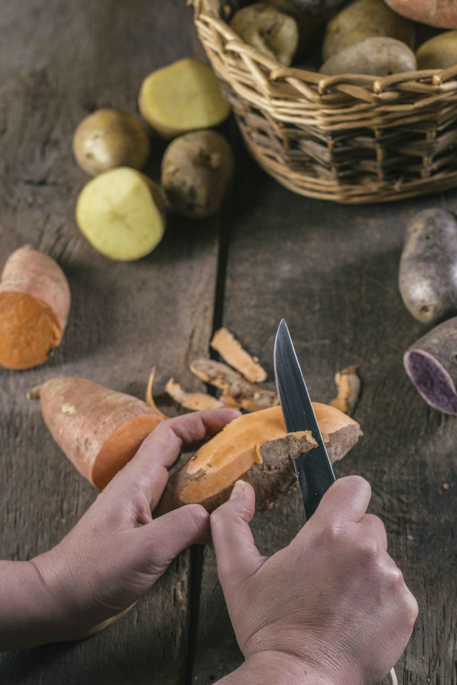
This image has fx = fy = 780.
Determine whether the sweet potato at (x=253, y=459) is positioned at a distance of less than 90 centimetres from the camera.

yes

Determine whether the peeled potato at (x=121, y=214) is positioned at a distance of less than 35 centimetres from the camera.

no

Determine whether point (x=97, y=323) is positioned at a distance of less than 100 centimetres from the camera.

yes

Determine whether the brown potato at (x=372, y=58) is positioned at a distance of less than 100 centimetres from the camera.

yes

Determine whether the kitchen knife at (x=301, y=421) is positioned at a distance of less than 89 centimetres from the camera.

yes

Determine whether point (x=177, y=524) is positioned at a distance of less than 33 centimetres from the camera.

no

